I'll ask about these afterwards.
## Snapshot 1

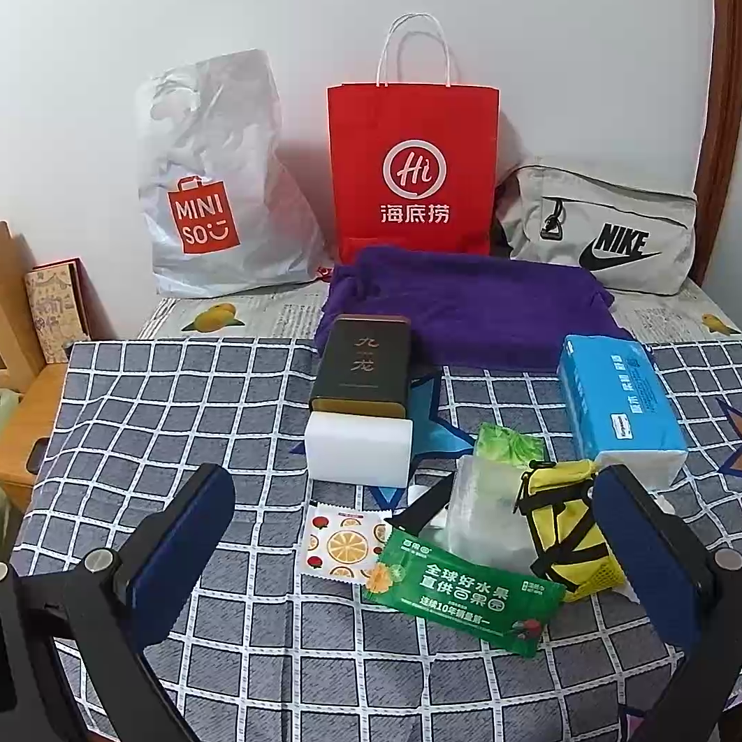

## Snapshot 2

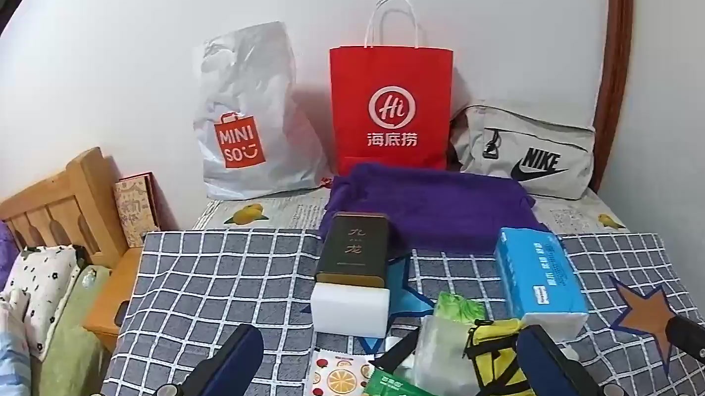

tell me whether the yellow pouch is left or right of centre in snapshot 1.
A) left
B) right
B) right
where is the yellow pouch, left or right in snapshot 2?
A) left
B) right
B) right
